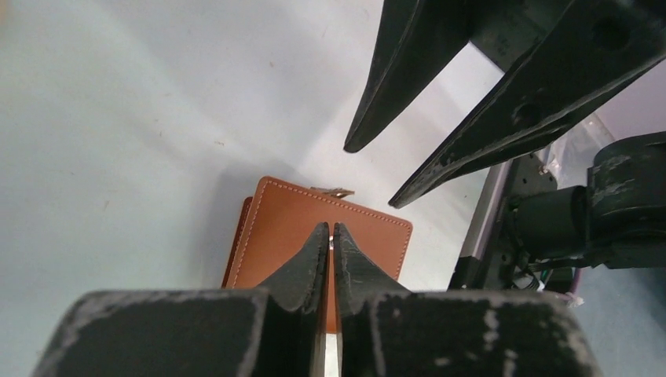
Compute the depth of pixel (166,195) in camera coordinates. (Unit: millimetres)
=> 190 millimetres
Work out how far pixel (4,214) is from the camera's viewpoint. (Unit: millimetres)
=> 154 millimetres
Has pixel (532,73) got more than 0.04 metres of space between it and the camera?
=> Yes
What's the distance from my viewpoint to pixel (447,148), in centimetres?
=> 12.9 centimetres
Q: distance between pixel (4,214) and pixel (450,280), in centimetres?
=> 29.3 centimetres
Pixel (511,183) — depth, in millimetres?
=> 347 millimetres
